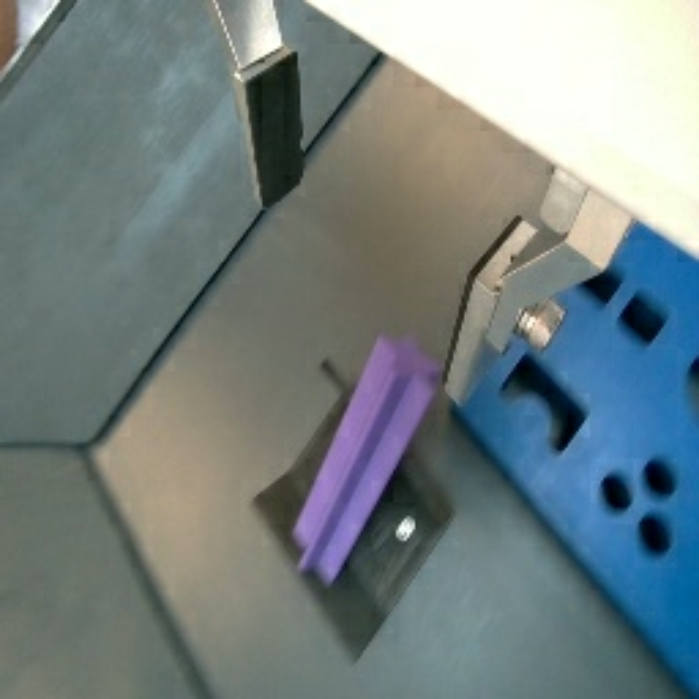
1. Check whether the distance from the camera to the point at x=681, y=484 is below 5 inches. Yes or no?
No
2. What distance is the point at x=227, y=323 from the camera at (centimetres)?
42.5
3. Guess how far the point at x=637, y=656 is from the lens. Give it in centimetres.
28.9
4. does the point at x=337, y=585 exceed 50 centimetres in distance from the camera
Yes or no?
No
